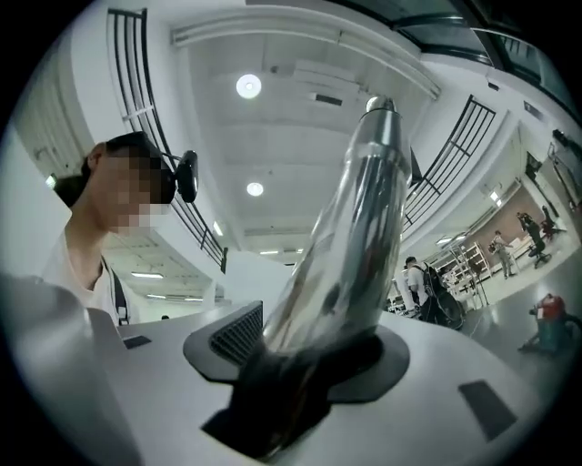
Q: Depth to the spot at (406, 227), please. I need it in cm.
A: 396 centimetres.
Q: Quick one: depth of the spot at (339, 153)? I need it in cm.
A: 469 centimetres.
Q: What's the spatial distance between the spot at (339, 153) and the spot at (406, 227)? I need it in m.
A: 3.64 metres.
